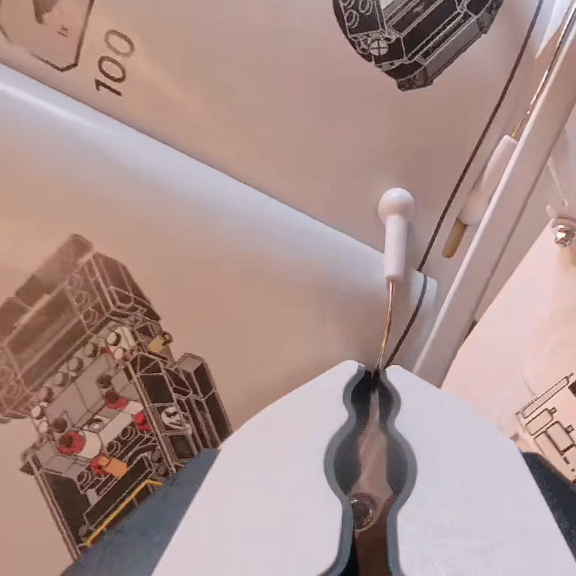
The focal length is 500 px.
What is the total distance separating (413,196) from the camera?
0.484ft

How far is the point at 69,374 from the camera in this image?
0.129 m

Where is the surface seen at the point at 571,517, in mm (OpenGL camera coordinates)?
(45, -36, -67)

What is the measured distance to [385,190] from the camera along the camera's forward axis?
0.147 metres

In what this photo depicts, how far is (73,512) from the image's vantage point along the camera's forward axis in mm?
128

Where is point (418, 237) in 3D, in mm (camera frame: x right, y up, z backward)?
(40, 14, -149)

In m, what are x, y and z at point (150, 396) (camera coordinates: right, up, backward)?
(-0.034, -0.029, -0.131)

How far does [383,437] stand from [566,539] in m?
0.079

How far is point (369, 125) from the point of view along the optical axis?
0.482 ft

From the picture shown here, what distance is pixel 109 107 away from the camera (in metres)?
0.142

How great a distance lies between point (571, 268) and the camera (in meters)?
0.289

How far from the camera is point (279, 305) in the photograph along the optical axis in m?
0.135

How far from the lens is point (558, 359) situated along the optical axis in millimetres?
264
